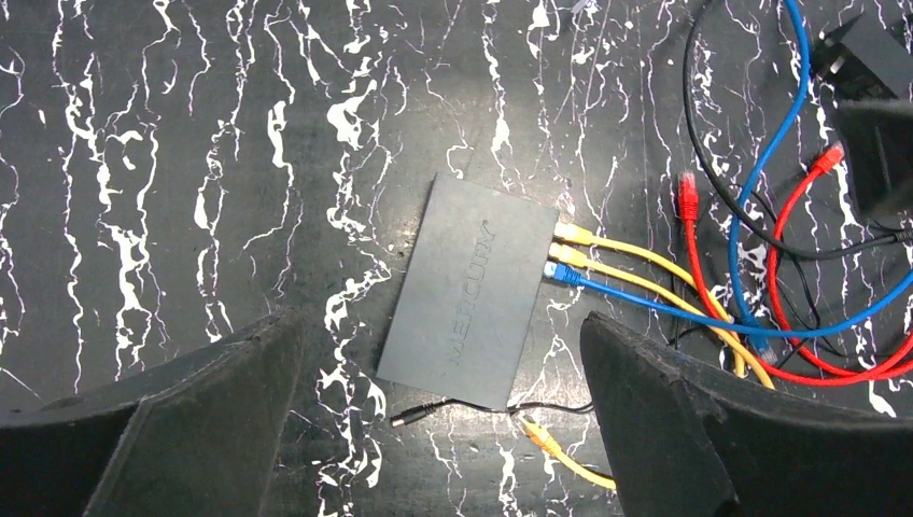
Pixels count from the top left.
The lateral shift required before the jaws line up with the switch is 14 mm to the right.
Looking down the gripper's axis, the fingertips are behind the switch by 123 mm.
